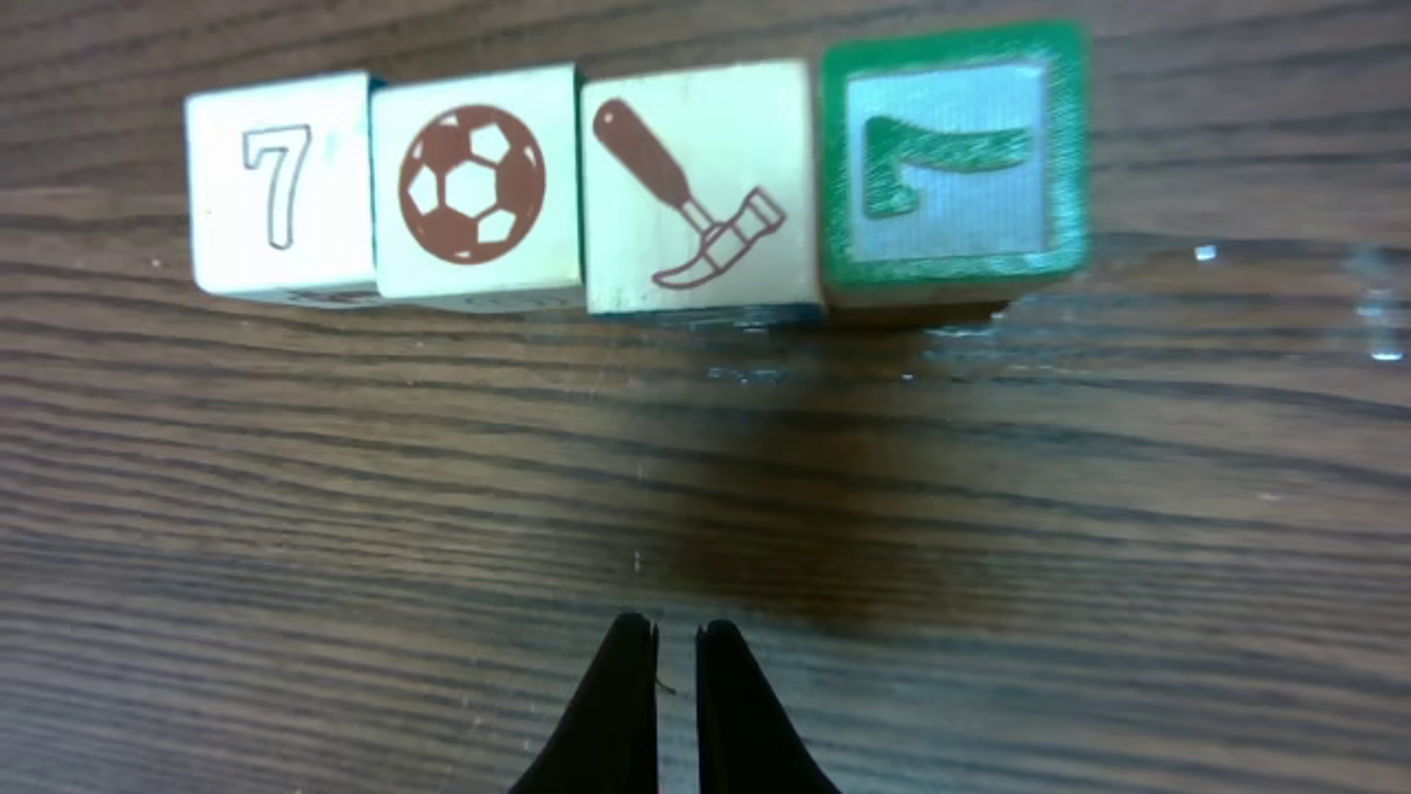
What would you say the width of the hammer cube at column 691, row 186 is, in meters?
~0.029m
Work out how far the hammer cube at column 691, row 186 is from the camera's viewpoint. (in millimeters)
~90mm
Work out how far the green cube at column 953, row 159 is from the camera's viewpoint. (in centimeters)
~8.4cm
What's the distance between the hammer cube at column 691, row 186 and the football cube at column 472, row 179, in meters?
~0.030m
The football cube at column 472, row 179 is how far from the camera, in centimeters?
~9.6cm
